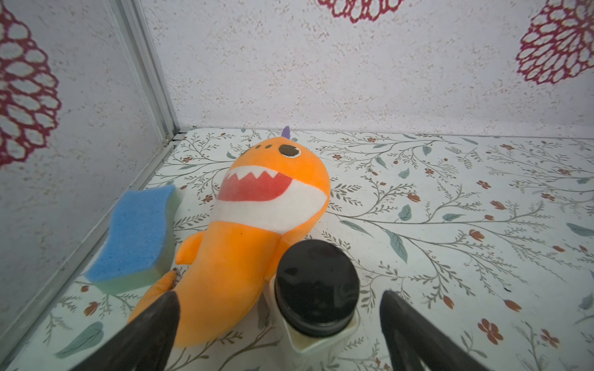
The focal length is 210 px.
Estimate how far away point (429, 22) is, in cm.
33.5
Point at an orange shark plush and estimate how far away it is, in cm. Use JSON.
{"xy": [253, 231], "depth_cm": 16.5}
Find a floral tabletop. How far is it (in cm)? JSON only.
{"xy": [449, 225], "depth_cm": 24.3}
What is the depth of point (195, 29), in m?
0.372
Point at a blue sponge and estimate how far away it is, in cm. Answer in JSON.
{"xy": [134, 234], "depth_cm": 21.7}
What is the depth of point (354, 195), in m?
0.280
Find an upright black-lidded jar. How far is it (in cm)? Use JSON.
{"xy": [316, 286], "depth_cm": 10.5}
